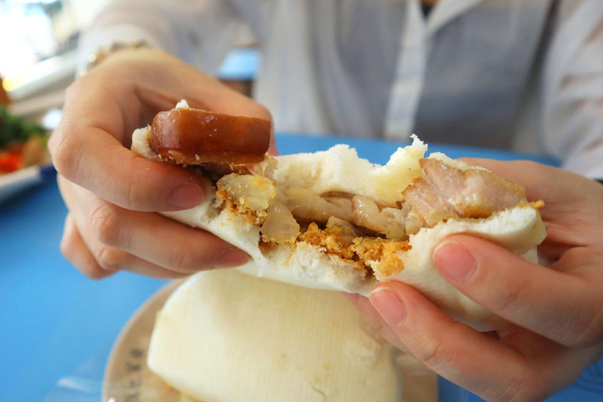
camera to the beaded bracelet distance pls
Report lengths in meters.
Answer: 0.203
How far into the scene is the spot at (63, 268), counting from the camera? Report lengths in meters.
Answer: 0.226
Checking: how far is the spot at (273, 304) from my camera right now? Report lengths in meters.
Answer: 0.143
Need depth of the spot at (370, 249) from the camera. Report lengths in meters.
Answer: 0.112
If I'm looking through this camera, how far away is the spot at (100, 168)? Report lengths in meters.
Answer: 0.114
